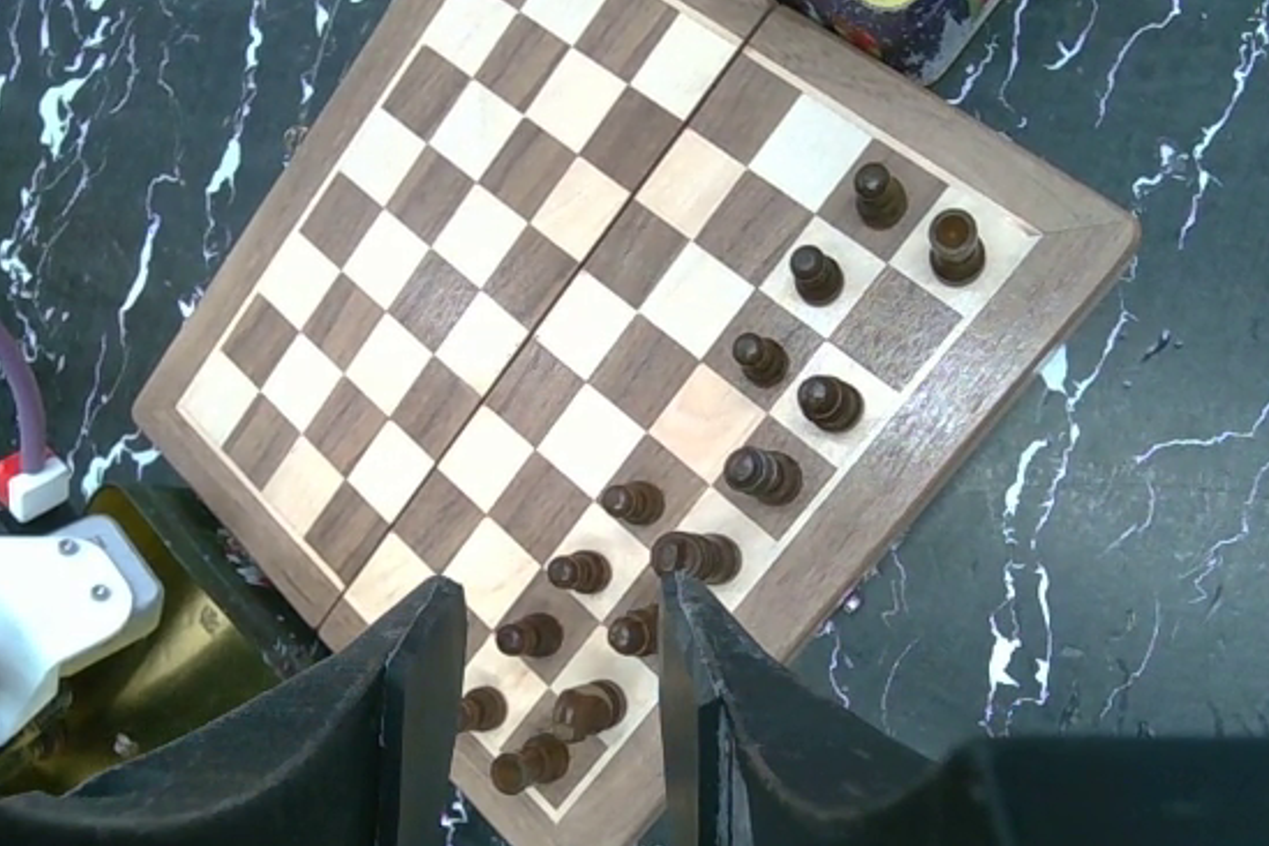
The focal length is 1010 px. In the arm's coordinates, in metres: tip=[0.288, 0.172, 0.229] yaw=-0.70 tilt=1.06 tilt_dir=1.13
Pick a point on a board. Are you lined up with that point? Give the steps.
Board: at (609, 398)
Spot straight below the gripper: (819, 601)
Error right in the picture ≈ -0.071 m
Error up in the picture ≈ 0.072 m
Picture right, in the arm's axes = (cos(yaw), sin(yaw)) = (cos(-0.70), sin(-0.70)) = (0.765, -0.644)
Picture up, in the arm's axes = (-sin(yaw), cos(yaw)) = (0.644, 0.765)
Move = error right · picture right + error up · picture up = -0.071 · (0.765, -0.644) + 0.072 · (0.644, 0.765) = (-0.008, 0.101) m
Target = tip + move = (0.288, 0.172) + (-0.008, 0.101) = (0.280, 0.273) m
Length of the move = √((-0.008)² + 0.101²) = 0.101 m
Lined up (within 0.02 m)? 0.101 ≥ 0.02, so no
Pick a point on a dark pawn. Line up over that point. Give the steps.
Dark pawn: at (826, 398)
Spot straight below the gripper: (819, 601)
Error right in the picture ≈ 0.012 m
Error up in the picture ≈ 0.057 m
Picture right, in the arm's axes = (cos(yaw), sin(yaw)) = (cos(-0.70), sin(-0.70)) = (0.765, -0.644)
Picture up, in the arm's axes = (-sin(yaw), cos(yaw)) = (0.644, 0.765)
Move = error right · picture right + error up · picture up = 0.012 · (0.765, -0.644) + 0.057 · (0.644, 0.765) = (0.046, 0.036) m
Target = tip + move = (0.288, 0.172) + (0.046, 0.036) = (0.334, 0.208) m
Length of the move = √(0.046² + 0.036²) = 0.058 m
Lined up before moving (within 0.02 m)? 0.058 ≥ 0.02, so no
